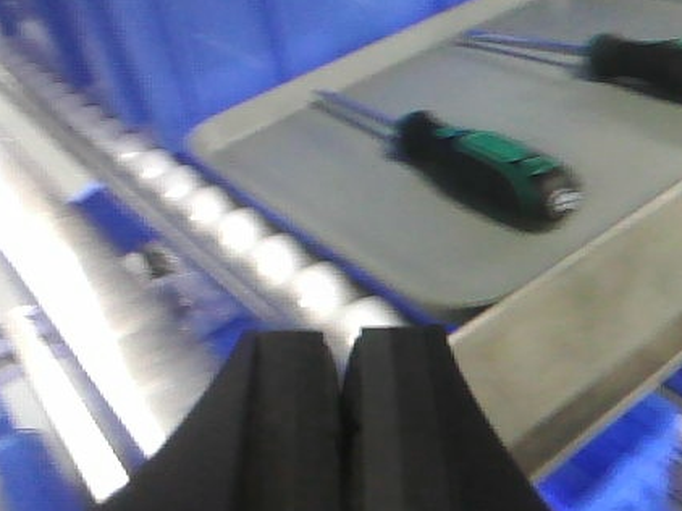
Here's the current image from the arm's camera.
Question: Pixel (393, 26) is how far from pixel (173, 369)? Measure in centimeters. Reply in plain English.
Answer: 33.5 centimetres or so.

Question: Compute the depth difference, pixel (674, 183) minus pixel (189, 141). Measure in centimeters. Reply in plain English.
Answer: Close to -10.0 centimetres.

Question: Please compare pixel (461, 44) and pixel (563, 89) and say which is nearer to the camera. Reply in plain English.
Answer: It looks like pixel (563, 89) is nearer.

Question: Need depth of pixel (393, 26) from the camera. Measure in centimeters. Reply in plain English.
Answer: It's 53.8 centimetres away.

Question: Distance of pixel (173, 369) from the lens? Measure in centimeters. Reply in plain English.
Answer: Pixel (173, 369) sits about 28.5 centimetres away.

